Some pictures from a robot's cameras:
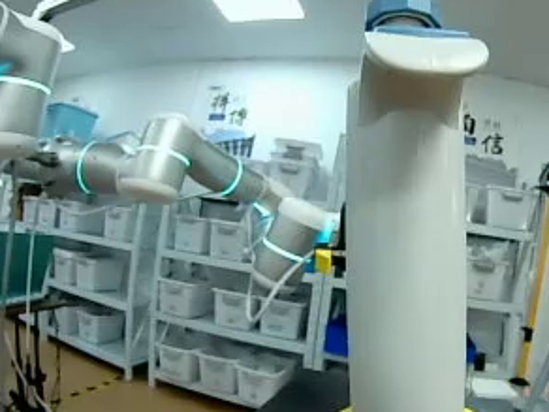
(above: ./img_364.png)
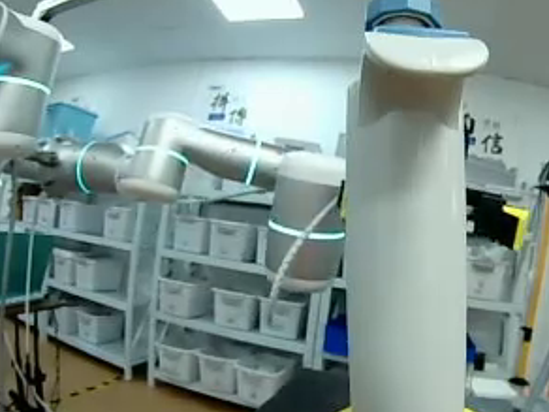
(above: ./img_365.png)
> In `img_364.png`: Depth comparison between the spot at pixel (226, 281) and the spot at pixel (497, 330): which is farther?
the spot at pixel (226, 281)
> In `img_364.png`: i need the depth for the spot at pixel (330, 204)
2.29 meters
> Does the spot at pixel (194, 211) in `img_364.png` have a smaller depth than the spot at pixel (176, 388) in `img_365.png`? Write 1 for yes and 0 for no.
0
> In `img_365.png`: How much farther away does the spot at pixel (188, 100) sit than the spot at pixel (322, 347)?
1.31 meters
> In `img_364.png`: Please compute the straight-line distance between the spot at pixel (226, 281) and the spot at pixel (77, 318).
1.41 meters
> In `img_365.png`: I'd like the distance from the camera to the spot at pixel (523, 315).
1.80 meters
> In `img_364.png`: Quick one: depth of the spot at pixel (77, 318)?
3.02 meters
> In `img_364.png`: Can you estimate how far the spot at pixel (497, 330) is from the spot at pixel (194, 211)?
2.42 meters
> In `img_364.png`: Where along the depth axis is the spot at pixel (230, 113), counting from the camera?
3.28 meters
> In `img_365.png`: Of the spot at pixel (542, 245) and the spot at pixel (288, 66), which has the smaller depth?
the spot at pixel (542, 245)
